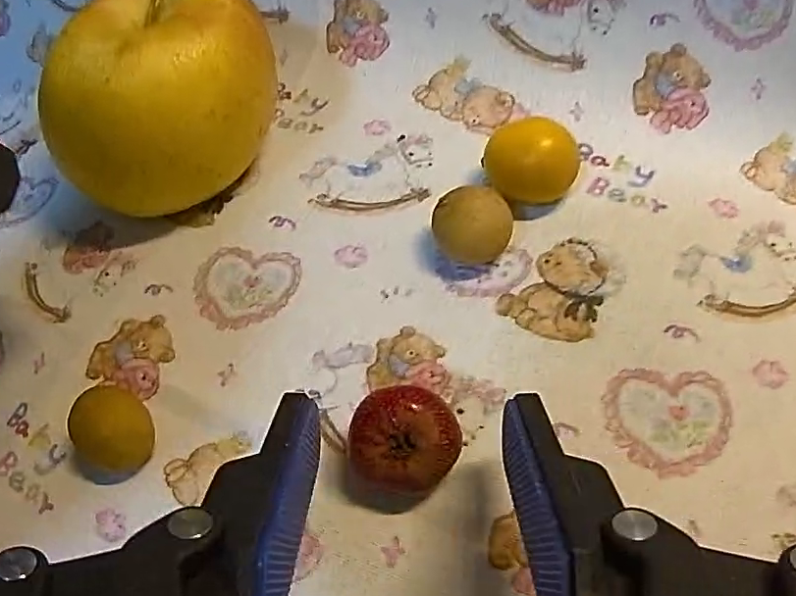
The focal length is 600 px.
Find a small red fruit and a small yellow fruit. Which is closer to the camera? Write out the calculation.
Small red fruit: pixel (406, 435), depth ≈ 12.8 cm
Small yellow fruit: pixel (471, 219), depth ≈ 16.9 cm
Depths: 12.8 < 16.9
Closer to the camera: small red fruit
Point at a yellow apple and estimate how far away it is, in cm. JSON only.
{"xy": [161, 77], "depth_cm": 16.0}
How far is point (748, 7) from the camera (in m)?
0.17
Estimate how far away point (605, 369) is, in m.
0.15
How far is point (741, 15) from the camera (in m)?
0.18
